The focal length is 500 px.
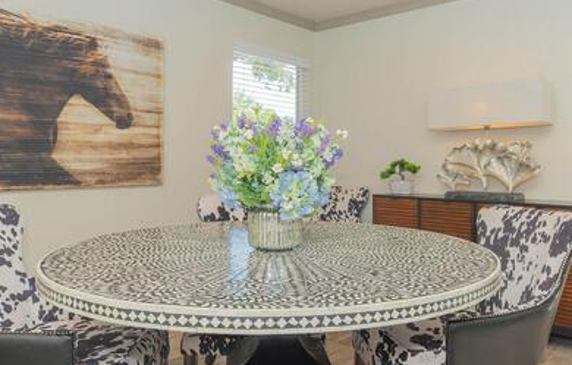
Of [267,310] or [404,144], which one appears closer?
[267,310]

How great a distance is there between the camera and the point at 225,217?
2955 mm

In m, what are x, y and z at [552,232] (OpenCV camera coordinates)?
(1.04, 0.19, 1.86)

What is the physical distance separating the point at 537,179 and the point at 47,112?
10.9 ft

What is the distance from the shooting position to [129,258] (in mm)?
1687

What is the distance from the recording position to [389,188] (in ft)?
13.4

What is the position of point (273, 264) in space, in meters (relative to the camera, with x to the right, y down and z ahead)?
(-0.04, 0.26, 1.58)

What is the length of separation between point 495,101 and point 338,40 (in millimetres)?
1807

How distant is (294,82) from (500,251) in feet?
10.2

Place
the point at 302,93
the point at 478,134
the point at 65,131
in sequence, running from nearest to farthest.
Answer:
the point at 65,131 < the point at 478,134 < the point at 302,93

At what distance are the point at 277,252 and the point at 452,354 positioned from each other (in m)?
0.67

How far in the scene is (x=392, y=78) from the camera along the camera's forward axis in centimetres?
434

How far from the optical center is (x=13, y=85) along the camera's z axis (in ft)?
9.82

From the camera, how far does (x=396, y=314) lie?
1.17 meters

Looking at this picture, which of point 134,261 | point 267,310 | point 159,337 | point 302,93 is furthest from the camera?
point 302,93

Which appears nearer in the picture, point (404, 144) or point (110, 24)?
point (110, 24)

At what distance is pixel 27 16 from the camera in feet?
9.95

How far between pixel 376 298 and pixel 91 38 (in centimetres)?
284

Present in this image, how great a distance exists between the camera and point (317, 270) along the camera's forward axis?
1.49m

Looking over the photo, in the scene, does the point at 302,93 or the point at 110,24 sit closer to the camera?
the point at 110,24

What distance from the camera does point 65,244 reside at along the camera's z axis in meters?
3.26

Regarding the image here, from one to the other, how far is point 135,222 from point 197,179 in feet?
1.99

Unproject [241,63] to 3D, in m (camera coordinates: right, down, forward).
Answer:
(-0.38, -1.03, 4.32)
